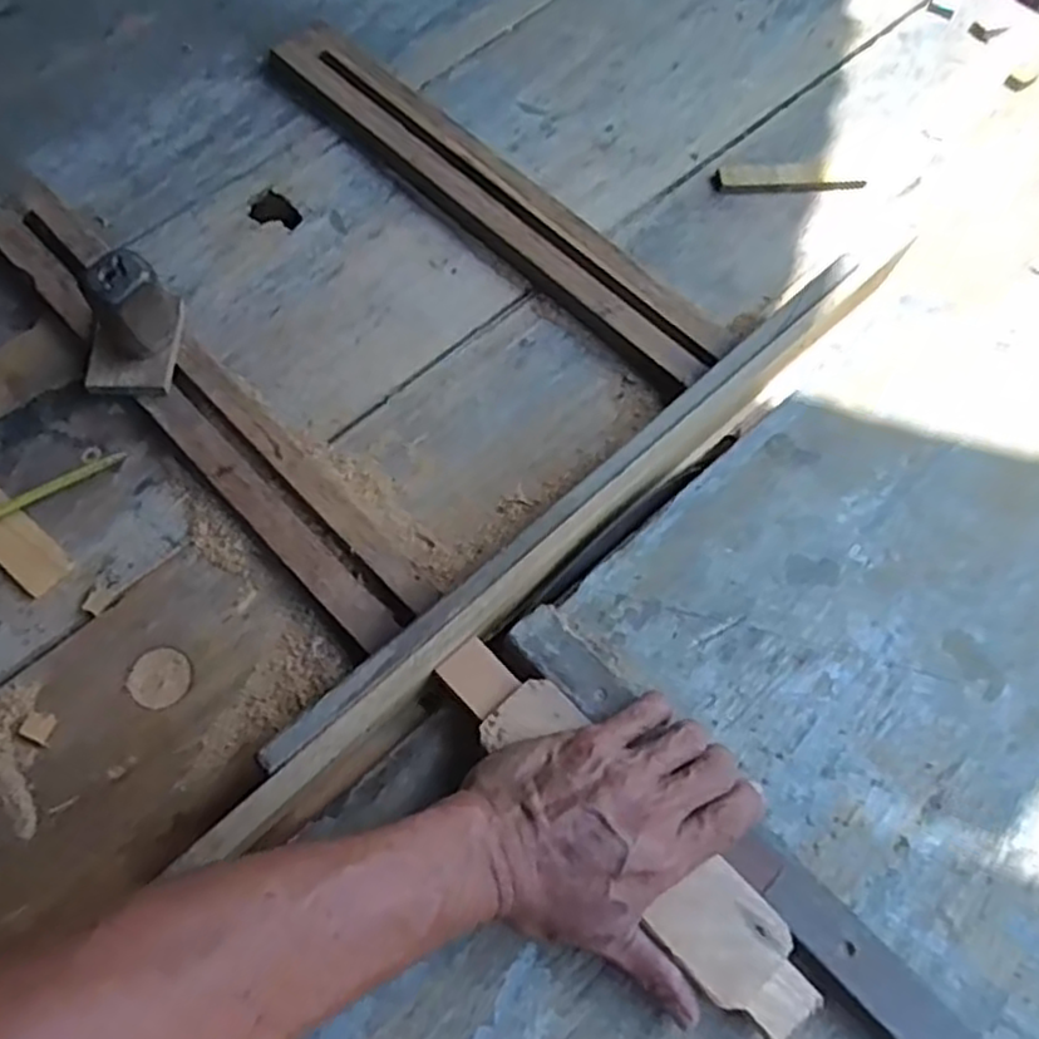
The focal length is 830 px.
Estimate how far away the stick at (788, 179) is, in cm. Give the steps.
Endpoints: (710, 180), (865, 180)
Actual span ≈ 12.0 cm
Apparent span = 865 − 710 = 155 px
Distance = focal length × actual span / apparent span = 830 × 12.0 / 155 = 64.3 cm
